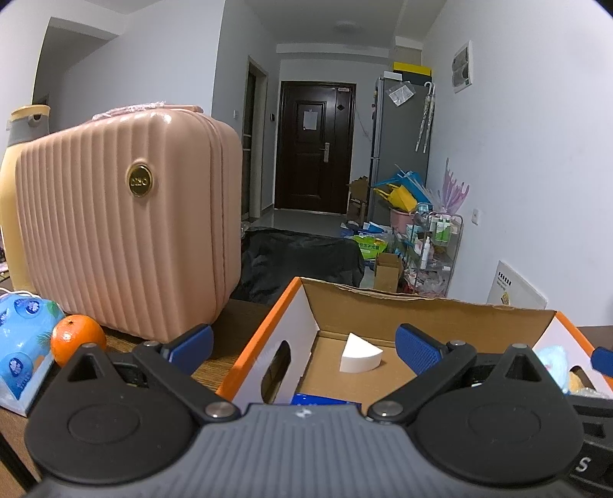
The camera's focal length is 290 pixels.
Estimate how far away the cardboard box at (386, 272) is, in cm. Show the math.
Physical span ≈ 18.7 cm
Opposite edges: (374, 270), (401, 275)
Span in the image = √((401 - 374)² + (275 - 270)²) = 27 px
Depth = focal length · physical span / span in the image = 290 · 18.7 / 27 = 200.9 cm
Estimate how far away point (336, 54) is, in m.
3.518
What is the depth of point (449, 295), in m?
1.741
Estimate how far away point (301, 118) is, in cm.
409.5
